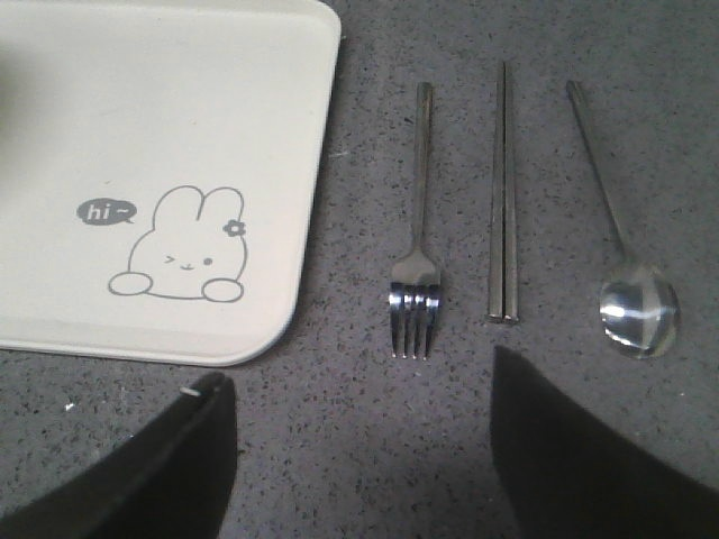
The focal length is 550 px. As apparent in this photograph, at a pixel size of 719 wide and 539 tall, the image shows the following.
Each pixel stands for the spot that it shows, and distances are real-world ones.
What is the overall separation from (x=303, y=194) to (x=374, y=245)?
0.165 feet

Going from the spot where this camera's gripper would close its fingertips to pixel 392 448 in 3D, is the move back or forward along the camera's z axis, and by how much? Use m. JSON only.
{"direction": "forward", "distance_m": 0.120}

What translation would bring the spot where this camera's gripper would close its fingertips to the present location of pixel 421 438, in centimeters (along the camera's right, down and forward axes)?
(2.5, 4.6, 12.2)

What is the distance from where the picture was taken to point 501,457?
0.365 ft

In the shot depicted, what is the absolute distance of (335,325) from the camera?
0.876 ft

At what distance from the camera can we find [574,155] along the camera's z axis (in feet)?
1.05

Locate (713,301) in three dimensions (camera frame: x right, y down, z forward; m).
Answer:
(0.174, 0.022, 0.272)

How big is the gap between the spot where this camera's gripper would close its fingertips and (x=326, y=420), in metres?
0.13

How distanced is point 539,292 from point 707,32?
248mm

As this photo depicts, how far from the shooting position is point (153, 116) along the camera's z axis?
33.9 centimetres

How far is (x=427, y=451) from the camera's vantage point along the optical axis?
236 mm

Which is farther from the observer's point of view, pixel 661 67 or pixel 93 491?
pixel 661 67

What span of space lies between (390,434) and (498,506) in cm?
5.1

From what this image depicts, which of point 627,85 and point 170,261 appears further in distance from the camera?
point 627,85

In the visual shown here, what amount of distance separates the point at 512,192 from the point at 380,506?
0.18 meters

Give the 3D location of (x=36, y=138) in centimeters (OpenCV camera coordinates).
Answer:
(-18.9, -7.0, 33.0)

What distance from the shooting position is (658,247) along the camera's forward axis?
288 millimetres

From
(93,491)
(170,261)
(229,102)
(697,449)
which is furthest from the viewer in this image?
(229,102)

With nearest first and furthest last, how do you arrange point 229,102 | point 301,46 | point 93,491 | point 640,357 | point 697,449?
point 93,491 → point 697,449 → point 640,357 → point 229,102 → point 301,46

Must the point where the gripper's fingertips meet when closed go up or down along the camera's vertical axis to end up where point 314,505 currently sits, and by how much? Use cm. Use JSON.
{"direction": "down", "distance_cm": 6.9}

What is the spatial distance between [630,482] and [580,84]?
0.33 m

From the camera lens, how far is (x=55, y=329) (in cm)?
26.6

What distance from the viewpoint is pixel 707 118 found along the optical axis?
0.34m

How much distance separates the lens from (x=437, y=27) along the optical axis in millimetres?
384

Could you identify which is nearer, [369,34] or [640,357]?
[640,357]

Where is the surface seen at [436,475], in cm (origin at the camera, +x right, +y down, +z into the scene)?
(3.3, 9.1, 23.1)

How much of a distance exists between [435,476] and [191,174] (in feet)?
0.67
